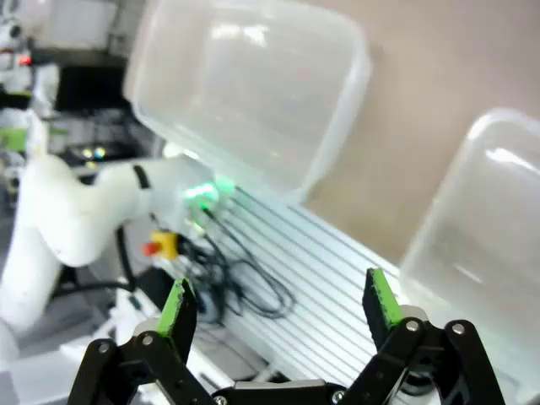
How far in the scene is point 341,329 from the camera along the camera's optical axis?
0.603m

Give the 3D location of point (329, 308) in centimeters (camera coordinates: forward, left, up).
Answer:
(60.9, -12.3, -20.8)

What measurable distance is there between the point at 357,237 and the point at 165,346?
33.5 centimetres

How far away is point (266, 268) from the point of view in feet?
2.217

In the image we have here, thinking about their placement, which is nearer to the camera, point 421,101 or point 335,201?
point 421,101

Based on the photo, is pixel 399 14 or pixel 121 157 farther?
pixel 121 157

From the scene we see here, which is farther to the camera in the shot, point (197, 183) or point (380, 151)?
point (197, 183)

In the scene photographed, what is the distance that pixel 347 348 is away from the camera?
23.85 inches

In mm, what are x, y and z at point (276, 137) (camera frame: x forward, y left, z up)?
(427, -8, 100)

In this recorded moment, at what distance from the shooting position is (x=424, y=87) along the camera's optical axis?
0.992 feet

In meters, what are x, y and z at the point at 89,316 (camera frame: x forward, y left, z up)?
(2.856, 2.028, -1.211)

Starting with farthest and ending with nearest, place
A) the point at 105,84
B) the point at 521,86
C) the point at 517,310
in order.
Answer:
the point at 105,84 > the point at 517,310 > the point at 521,86

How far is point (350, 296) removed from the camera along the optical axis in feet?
1.892

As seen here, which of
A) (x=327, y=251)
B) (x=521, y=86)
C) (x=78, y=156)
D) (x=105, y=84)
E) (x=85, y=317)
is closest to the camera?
(x=521, y=86)

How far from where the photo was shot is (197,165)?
2.206 feet

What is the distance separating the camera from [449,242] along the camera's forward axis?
322 mm

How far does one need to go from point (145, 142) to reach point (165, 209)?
62.21 inches

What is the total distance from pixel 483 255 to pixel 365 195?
0.552ft

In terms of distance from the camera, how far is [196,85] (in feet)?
1.619

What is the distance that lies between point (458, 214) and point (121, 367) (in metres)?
0.354

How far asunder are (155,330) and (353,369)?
0.639 m

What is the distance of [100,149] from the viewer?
1.960m

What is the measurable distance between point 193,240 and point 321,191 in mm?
457
